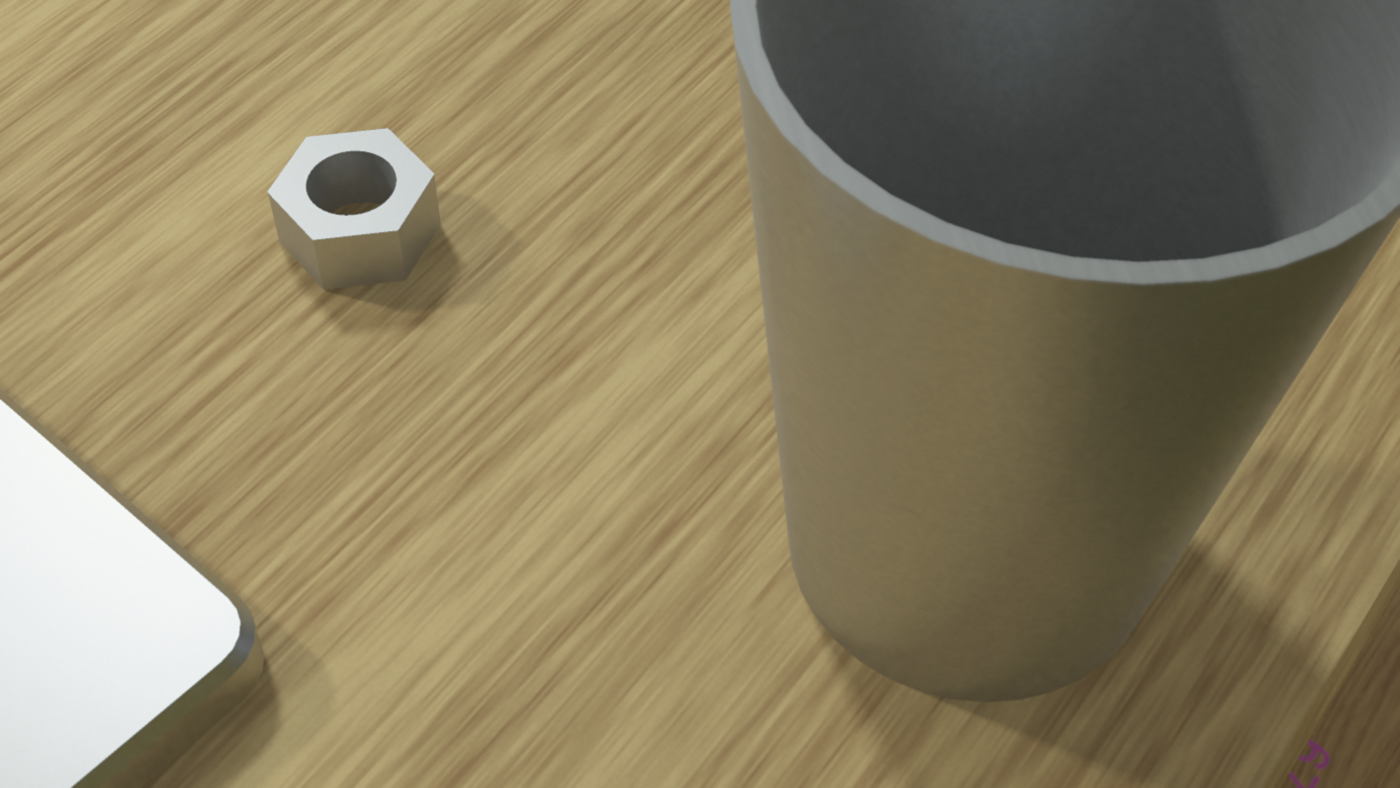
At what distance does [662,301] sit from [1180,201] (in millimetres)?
101

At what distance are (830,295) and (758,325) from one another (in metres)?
0.12

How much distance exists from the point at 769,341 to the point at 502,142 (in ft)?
0.41

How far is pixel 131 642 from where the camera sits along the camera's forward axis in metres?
0.28

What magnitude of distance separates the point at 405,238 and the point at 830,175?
14.8 centimetres

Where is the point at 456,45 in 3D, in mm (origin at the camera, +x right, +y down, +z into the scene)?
(-49, -70, 383)

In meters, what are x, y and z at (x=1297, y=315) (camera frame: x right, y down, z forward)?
(0.067, -0.009, 0.212)

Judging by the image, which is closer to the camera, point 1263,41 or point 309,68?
point 1263,41

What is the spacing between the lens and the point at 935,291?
0.680 feet

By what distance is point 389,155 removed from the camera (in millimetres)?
345

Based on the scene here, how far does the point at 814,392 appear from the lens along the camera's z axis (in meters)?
0.25

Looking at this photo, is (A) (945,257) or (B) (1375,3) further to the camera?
(B) (1375,3)

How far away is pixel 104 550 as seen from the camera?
293 mm

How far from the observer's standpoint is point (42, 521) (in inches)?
11.68

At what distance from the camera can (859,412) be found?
23.8cm

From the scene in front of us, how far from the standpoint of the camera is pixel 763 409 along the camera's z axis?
0.33 metres

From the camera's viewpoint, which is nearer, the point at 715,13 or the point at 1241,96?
the point at 1241,96
